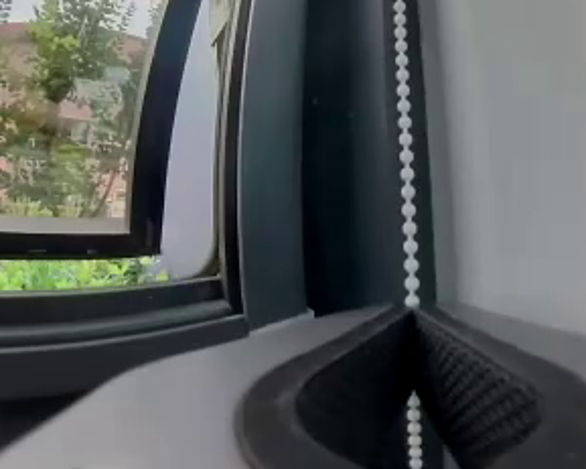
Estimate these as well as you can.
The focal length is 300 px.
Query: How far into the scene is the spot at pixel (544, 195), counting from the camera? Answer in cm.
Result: I'd say 9.2 cm.
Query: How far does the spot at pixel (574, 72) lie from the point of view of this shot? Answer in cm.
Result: Maybe 7.1 cm.
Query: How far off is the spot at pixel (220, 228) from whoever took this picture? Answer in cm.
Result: The depth is 14.0 cm.
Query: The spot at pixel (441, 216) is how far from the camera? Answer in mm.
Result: Roughly 132 mm.
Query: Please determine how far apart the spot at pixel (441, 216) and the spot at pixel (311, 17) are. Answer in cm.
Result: The distance is about 11.9 cm.
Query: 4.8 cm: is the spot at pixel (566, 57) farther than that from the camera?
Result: yes
